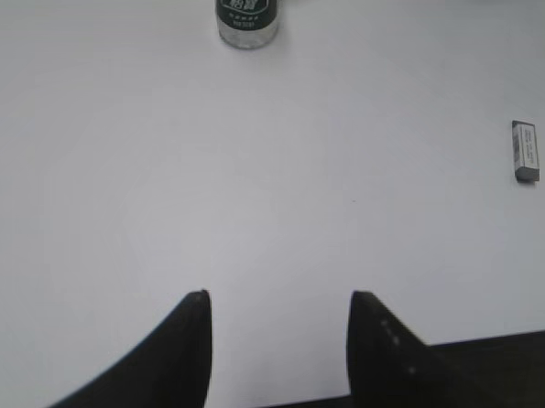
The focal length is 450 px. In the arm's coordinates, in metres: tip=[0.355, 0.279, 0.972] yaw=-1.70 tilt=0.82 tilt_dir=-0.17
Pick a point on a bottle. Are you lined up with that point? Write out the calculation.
Bottle: at (247, 22)
Going straight down, the gripper lands at: (258, 383)
Offset right in the image ≈ -0.016 m
Offset up in the image ≈ 0.297 m
Image right, in the arm's axes = (cos(yaw), sin(yaw)) = (cos(-1.70), sin(-1.70)) = (-0.129, -0.992)
Image up, in the arm's axes = (-sin(yaw), cos(yaw)) = (0.992, -0.129)
Move = offset right × image right + offset up × image up = -0.016 × (-0.129, -0.992) + 0.297 × (0.992, -0.129) = (0.297, -0.022) m
Goal = tip + move = (0.355, 0.279) + (0.297, -0.022) = (0.652, 0.257) m
Distance to move = √(0.297² + (-0.022)²) = 0.298 m
Lined up (within 0.02 m)? 0.298 ≥ 0.02, so no
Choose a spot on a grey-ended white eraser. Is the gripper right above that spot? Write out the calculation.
Grey-ended white eraser: at (522, 130)
Going straight down, the gripper lands at: (258, 383)
Offset right in the image ≈ 0.223 m
Offset up in the image ≈ 0.207 m
Image right, in the arm's axes = (cos(yaw), sin(yaw)) = (cos(-1.70), sin(-1.70)) = (-0.129, -0.992)
Image up, in the arm's axes = (-sin(yaw), cos(yaw)) = (0.992, -0.129)
Move = offset right × image right + offset up × image up = 0.223 × (-0.129, -0.992) + 0.207 × (0.992, -0.129) = (0.177, -0.248) m
Goal = tip + move = (0.355, 0.279) + (0.177, -0.248) = (0.532, 0.031) m
Distance to move = √(0.177² + (-0.248)²) = 0.305 m
Lined up (within 0.02 m)? 0.305 ≥ 0.02, so no
